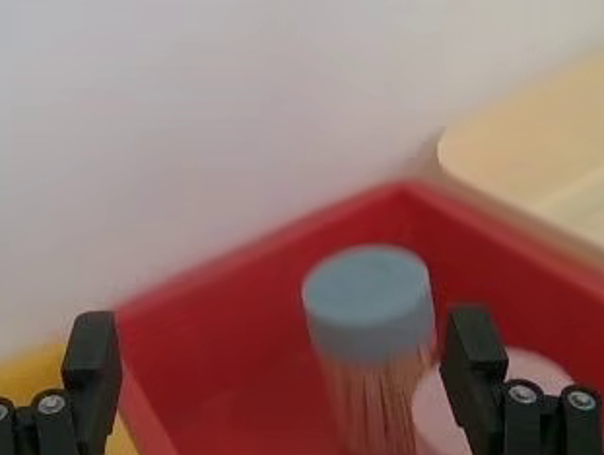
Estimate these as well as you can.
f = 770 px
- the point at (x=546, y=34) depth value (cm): 45.7
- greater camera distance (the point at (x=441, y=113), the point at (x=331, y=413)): point at (x=441, y=113)
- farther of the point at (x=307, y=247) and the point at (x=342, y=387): point at (x=307, y=247)
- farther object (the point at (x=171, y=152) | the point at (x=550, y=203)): point at (x=550, y=203)
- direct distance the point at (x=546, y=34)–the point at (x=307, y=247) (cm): 19.9
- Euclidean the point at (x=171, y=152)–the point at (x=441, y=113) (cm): 16.2
